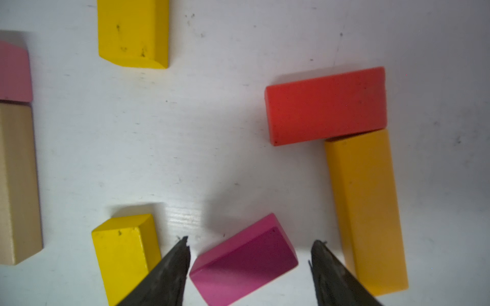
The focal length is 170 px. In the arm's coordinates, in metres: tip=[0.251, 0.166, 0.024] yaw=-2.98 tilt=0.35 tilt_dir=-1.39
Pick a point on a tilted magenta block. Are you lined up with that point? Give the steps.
Tilted magenta block: at (243, 261)
Where the gripper would land: (253, 250)
Offset right in the picture ≈ -0.006 m
Offset up in the picture ≈ -0.006 m
Picture right, in the arm's axes = (cos(yaw), sin(yaw)) = (cos(-2.98), sin(-2.98)) = (-0.987, -0.161)
Picture up, in the arm's axes = (-sin(yaw), cos(yaw)) = (0.161, -0.987)
Move = offset right × picture right + offset up × picture up = -0.006 × (-0.987, -0.161) + (-0.006) × (0.161, -0.987) = (0.005, 0.007) m
New position = tip + move = (0.251, 0.166) + (0.005, 0.007) = (0.256, 0.173) m
Length of the move = √(0.005² + 0.007²) = 0.009 m
Lined up (within 0.02 m)? 0.009 < 0.02, so yes
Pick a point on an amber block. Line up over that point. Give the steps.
Amber block: at (367, 209)
Where the gripper would land: (253, 250)
Offset right in the picture ≈ 0.063 m
Offset up in the picture ≈ 0.021 m
Picture right, in the arm's axes = (cos(yaw), sin(yaw)) = (cos(-2.98), sin(-2.98)) = (-0.987, -0.161)
Picture up, in the arm's axes = (-sin(yaw), cos(yaw)) = (0.161, -0.987)
Move = offset right × picture right + offset up × picture up = 0.063 × (-0.987, -0.161) + 0.021 × (0.161, -0.987) = (-0.059, -0.031) m
New position = tip + move = (0.251, 0.166) + (-0.059, -0.031) = (0.192, 0.135) m
Length of the move = √((-0.059)² + (-0.031)²) = 0.067 m
Lined up before moving (within 0.02 m)? 0.067 ≥ 0.02, so no
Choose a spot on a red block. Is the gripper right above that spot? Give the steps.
Red block: at (326, 105)
Where the gripper would land: (253, 250)
Offset right in the picture ≈ 0.036 m
Offset up in the picture ≈ 0.073 m
Picture right, in the arm's axes = (cos(yaw), sin(yaw)) = (cos(-2.98), sin(-2.98)) = (-0.987, -0.161)
Picture up, in the arm's axes = (-sin(yaw), cos(yaw)) = (0.161, -0.987)
Move = offset right × picture right + offset up × picture up = 0.036 × (-0.987, -0.161) + 0.073 × (0.161, -0.987) = (-0.024, -0.078) m
New position = tip + move = (0.251, 0.166) + (-0.024, -0.078) = (0.227, 0.088) m
Length of the move = √((-0.024)² + (-0.078)²) = 0.082 m
Lined up (within 0.02 m)? 0.082 ≥ 0.02, so no
